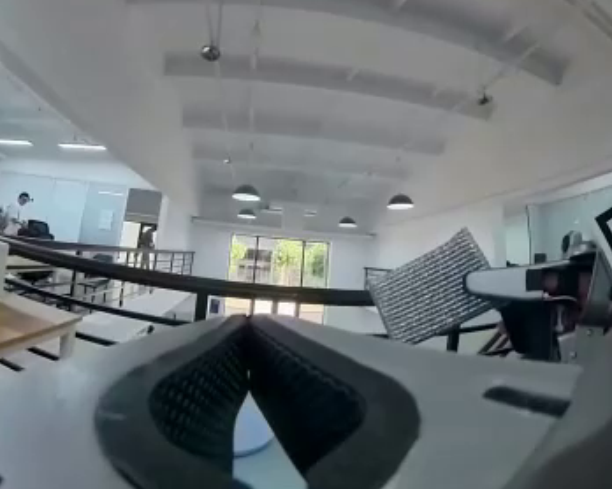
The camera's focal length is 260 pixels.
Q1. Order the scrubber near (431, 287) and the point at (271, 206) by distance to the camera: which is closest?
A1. That's the scrubber near (431, 287).

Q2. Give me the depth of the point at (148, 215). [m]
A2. The depth is 4.939 meters.

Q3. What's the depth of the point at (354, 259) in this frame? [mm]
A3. Estimated at 8220 millimeters.

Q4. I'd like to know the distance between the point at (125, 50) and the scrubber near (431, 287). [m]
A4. Around 3.383 meters, point to point.

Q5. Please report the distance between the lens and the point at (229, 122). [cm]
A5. It's 458.3 centimeters away.

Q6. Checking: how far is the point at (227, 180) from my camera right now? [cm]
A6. I'd say 693.7 centimeters.

